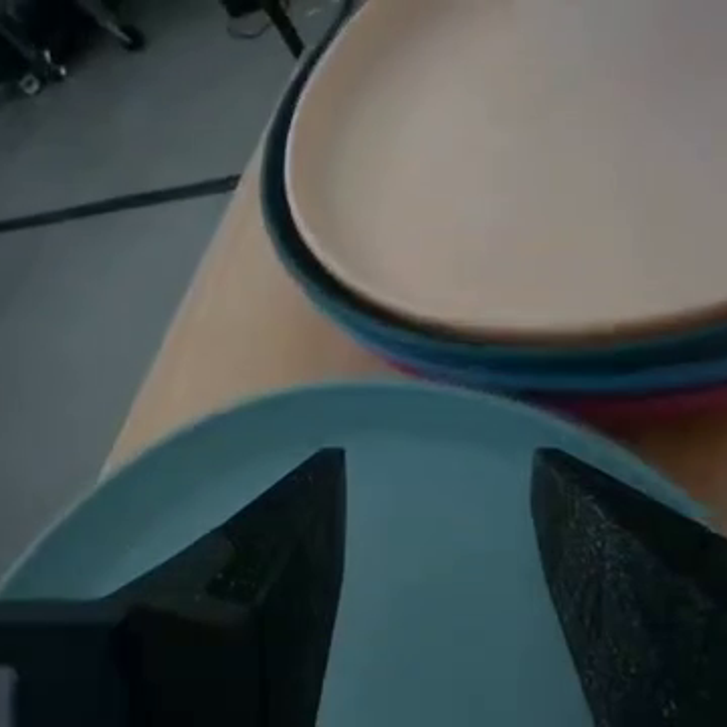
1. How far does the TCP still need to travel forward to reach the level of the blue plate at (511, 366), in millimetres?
46
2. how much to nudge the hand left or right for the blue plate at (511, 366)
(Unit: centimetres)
right: 1.7
